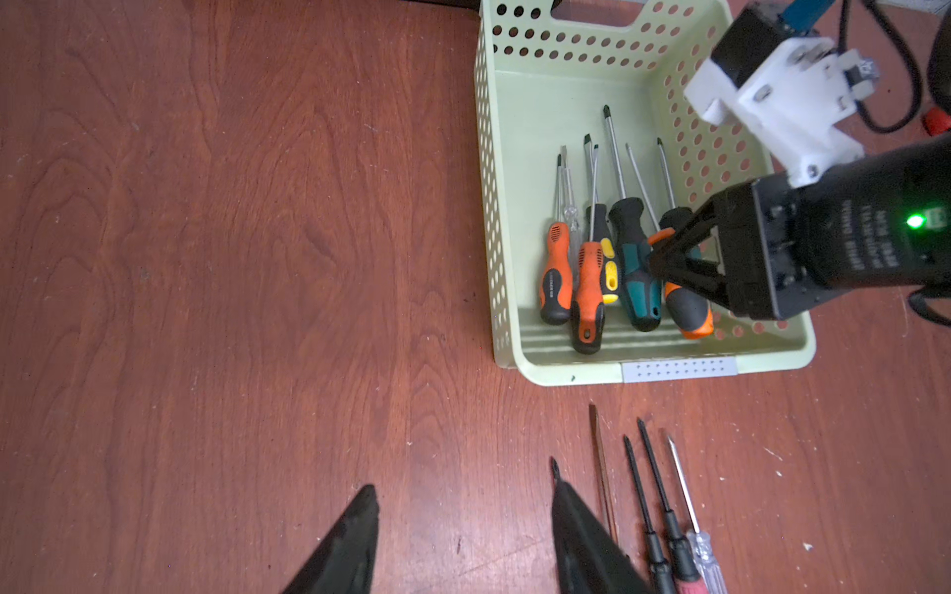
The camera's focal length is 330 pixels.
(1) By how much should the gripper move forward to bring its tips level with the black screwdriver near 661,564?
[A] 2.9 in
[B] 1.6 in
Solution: A
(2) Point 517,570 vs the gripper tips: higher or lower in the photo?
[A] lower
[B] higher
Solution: A
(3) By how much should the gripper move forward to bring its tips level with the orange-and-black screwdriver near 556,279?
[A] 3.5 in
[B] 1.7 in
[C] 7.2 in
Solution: C
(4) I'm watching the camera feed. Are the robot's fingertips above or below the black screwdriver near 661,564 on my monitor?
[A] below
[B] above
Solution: B
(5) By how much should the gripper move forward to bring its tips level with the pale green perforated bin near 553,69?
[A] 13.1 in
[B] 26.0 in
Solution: A
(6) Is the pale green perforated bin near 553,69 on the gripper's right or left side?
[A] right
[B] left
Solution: A
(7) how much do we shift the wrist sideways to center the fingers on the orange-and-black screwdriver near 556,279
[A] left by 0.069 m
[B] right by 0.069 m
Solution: B
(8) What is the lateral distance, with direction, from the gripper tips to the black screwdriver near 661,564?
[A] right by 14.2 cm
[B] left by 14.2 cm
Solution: A
